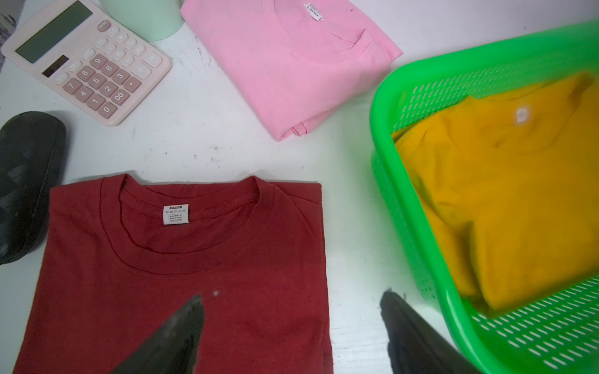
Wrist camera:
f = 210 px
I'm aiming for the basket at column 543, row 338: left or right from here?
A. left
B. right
B
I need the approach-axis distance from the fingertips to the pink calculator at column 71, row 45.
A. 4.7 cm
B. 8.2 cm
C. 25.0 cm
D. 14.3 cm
C
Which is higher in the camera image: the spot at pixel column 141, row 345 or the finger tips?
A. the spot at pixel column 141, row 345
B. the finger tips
B
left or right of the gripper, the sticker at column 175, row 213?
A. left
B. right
A
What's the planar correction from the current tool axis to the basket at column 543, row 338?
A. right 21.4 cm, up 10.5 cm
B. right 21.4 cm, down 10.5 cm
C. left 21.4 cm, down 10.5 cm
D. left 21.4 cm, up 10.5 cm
B
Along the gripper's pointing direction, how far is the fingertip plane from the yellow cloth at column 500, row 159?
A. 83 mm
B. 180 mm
B
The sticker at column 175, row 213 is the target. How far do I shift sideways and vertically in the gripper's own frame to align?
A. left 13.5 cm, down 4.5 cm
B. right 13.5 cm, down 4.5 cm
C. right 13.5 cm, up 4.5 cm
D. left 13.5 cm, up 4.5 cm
A
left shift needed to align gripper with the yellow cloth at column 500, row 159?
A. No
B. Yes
A
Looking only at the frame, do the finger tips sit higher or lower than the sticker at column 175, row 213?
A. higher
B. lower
B
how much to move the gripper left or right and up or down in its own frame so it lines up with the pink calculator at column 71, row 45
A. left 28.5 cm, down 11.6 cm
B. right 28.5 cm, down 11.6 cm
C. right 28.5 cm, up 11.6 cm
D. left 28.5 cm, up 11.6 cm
D
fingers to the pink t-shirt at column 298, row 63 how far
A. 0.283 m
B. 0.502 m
A
